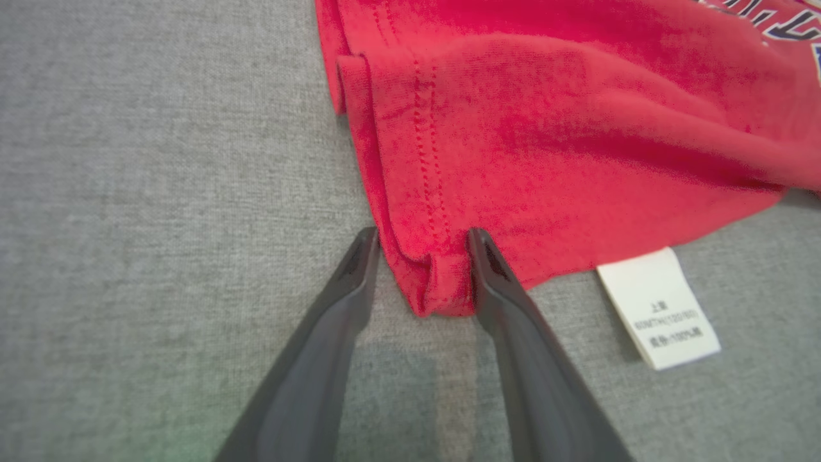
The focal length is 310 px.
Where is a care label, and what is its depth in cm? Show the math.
Pixel: (660, 307)
Edges: (633, 259), (686, 362)
Size in pixels = √((686 - 633)² + (362 - 259)²) = 116 px
Physical size ≈ 3.3 cm
Distance from the camera = focal length · physical size / size in pixels = 310 · 3.3 / 116 = 8.8 cm
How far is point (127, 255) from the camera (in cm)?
7.5
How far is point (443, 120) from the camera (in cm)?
9.7
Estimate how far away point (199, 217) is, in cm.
8.1
